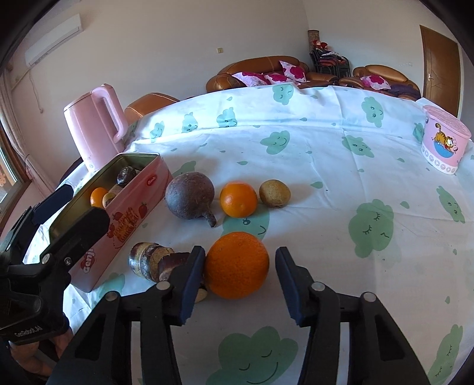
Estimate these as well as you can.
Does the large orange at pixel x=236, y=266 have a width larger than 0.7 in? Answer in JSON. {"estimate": true}
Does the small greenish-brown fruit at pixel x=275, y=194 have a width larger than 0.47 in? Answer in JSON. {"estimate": true}
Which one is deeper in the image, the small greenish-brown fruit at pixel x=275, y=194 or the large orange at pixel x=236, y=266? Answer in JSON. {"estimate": "small greenish-brown fruit"}
